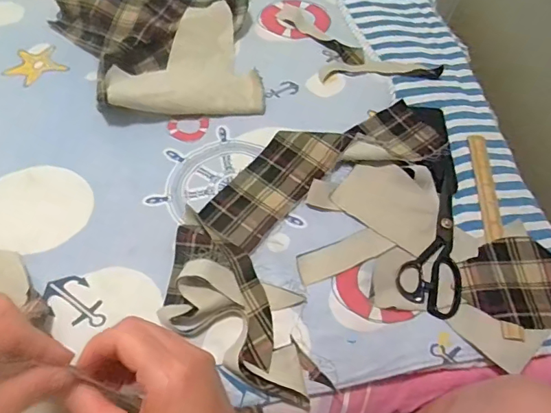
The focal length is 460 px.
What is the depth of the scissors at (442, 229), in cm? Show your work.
Edges: (424, 161), (431, 315)
True size across the line of sight ~ 22.0 cm
Apparent size = sqrt((431 - 424)**2 + (315 - 161)**2) = 154 px
Distance = focal length * true size / apparent size = 460 * 22.0 / 154 = 65.7 cm
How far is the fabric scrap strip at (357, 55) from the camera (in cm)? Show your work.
Edges: (277, 13), (437, 78)
True size across the line of sight ~ 31.0 cm
Apparent size = sqrt((437 - 277)**2 + (78 - 13)**2) = 173 px
Distance = focal length * true size / apparent size = 460 * 31.0 / 173 = 82.4 cm
